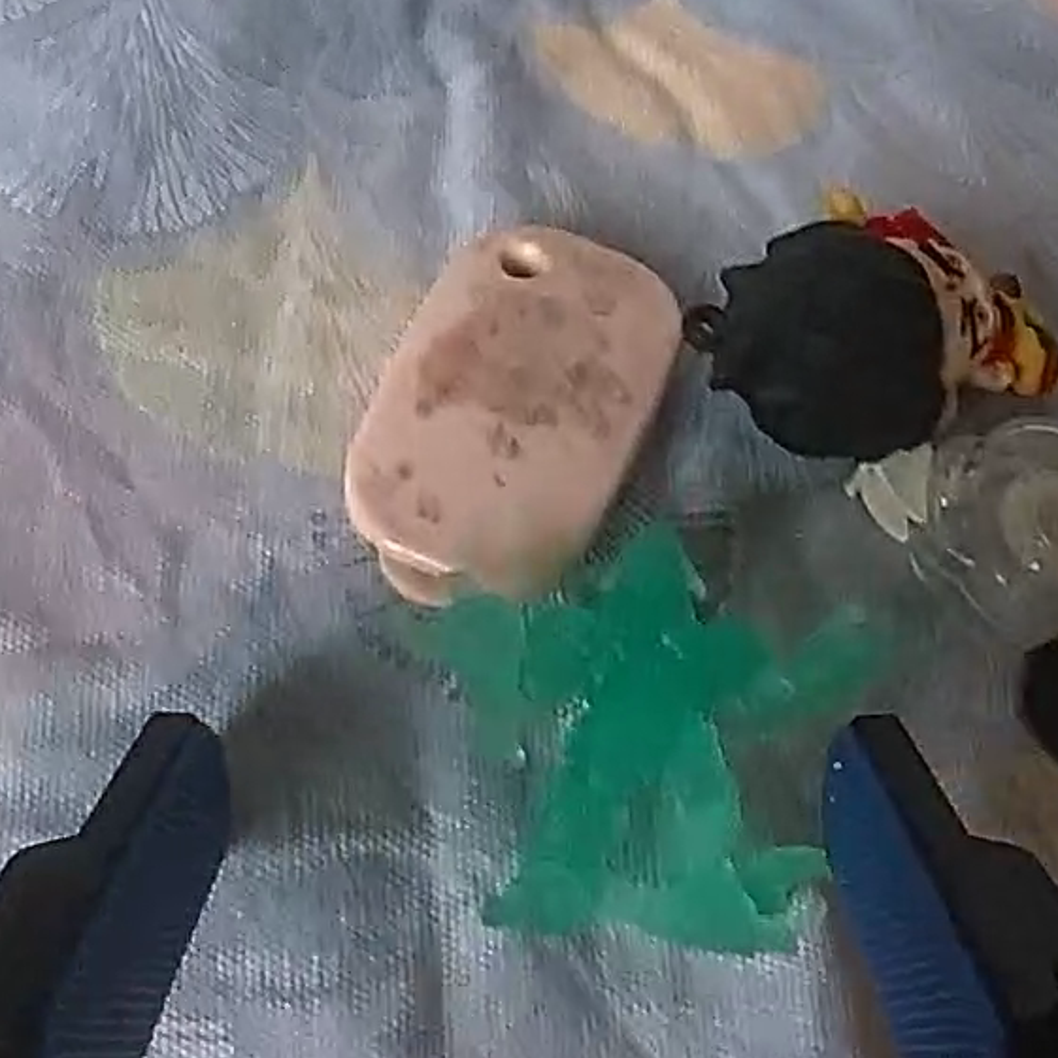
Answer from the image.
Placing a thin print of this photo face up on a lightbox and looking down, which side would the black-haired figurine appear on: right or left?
Right
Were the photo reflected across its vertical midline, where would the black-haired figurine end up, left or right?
Left
